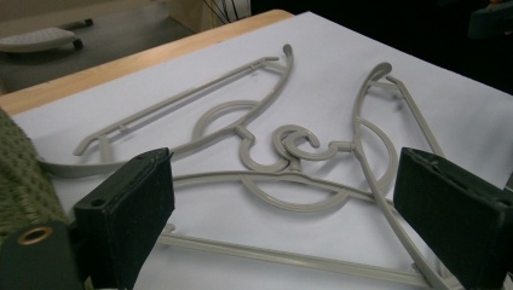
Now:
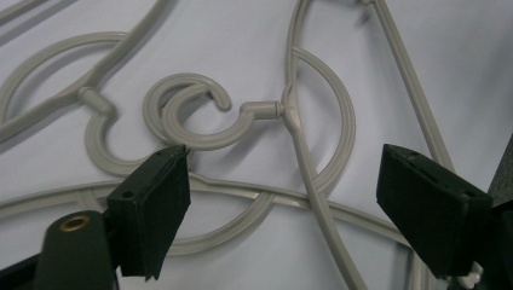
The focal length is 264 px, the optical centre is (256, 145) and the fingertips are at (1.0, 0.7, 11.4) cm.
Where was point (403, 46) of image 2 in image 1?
[426, 124]
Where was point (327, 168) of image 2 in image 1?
[382, 178]
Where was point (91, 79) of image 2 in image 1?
[242, 122]
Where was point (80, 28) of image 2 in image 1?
[231, 97]
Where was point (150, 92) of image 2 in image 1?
[275, 132]
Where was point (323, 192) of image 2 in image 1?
[382, 190]
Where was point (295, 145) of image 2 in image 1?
[362, 166]
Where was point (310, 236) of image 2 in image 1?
[374, 219]
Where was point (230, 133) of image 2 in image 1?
[324, 154]
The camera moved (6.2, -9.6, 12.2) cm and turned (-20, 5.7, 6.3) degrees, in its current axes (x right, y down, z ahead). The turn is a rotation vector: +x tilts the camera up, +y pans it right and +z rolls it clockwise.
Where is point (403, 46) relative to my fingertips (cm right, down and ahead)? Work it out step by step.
Same point in image 1: (426, 124)
Lens distortion: small
With the camera's turn undone = (426, 124) rotated by (20, -5.7, -6.3) degrees = (398, 10)
Shift in y = 10 - 46 = -36 px
Pixels from centre = 10 - 145 = -135 px
Depth = (focal length × move down - pixels from centre × move ahead) / shift = (264 × (-9.6) - (-135) × 12.2) / (-36) = (-2534.4 - (-1647)) / (-36) = -887.4 / (-36) = 24.6 cm
Right of the camera = (x - centre x) × depth / focal length = (403 - 256) × 24.6 / 264 = 13.7 cm
Down from the camera = (y - centre y) × depth / focal length = (46 - 145) × 24.6 / 264 = -9.2 cm
From the fingertips = (right, down, depth) - fingertips = (13.7, -9.2, 24.6) - (1.0, 0.7, 11.4) = (12.7, -9.9, 13.2) cm
Between the fingers? no
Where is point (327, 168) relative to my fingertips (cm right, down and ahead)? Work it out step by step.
Same point in image 1: (382, 178)
Lens distortion: small
With the camera's turn undone = (382, 178) rotated by (20, -5.7, -6.3) degrees = (351, 73)
Shift in y = 73 - 168 = -95 px
Pixels from centre = 73 - 145 = -72 px
Depth = (focal length × move down - pixels from centre × move ahead) / shift = (264 × (-9.6) - (-72) × 12.2) / (-95) = (-2534.4 - (-878.4)) / (-95) = -1656 / (-95) = 17.4 cm
Right of the camera = (x - centre x) × depth / focal length = (327 - 256) × 17.4 / 264 = 4.7 cm
Down from the camera = (y - centre y) × depth / focal length = (168 - 145) × 17.4 / 264 = 1.5 cm
From the fingertips = (right, down, depth) - fingertips = (4.7, 1.5, 17.4) - (1.0, 0.7, 11.4) = (3.7, 0.8, 6.0) cm
Between the fingers? no
